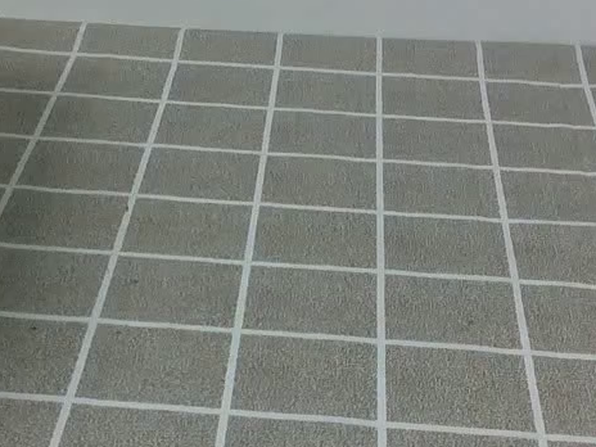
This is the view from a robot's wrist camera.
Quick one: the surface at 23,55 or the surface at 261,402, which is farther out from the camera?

surface at 23,55

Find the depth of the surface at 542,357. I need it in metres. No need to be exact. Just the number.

0.39

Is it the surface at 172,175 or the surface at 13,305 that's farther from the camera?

surface at 172,175

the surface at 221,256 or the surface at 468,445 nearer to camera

surface at 468,445

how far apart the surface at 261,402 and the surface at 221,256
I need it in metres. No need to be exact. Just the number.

0.08

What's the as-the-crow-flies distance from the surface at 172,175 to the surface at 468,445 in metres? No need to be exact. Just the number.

0.18

